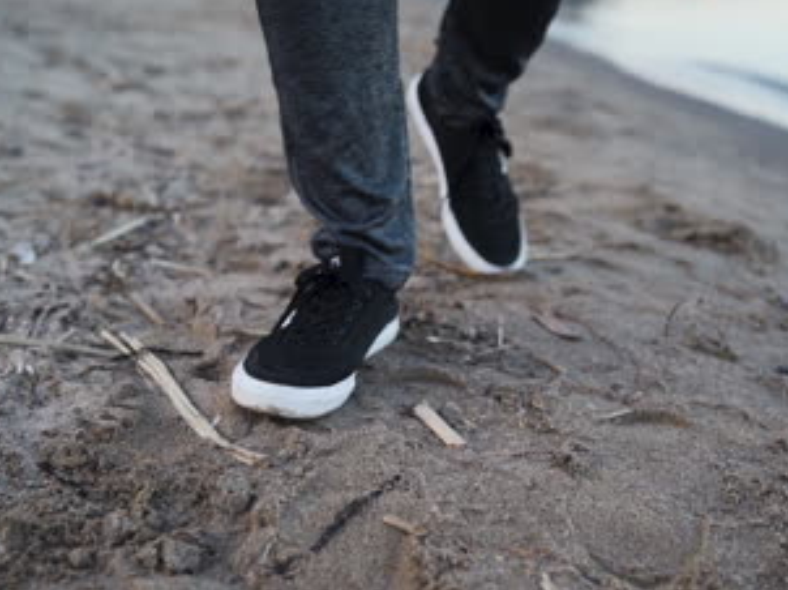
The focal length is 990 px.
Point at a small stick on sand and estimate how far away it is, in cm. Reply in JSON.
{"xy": [178, 395], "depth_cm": 95.6}
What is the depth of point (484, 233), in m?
1.187
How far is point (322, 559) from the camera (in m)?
0.801
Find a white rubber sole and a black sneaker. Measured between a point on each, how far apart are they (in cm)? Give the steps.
White rubber sole: pixel (444, 197), depth ≈ 119.8 cm
Black sneaker: pixel (473, 186), depth ≈ 117.9 cm
Difference across the image ≈ 3.5 cm
Depth difference = 119.8 − 117.9 = 1.9 cm
Distance = √(difference across the image² + depth difference²) = √(3.5² + 1.9²) = 4.0 cm
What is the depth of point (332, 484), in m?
0.864
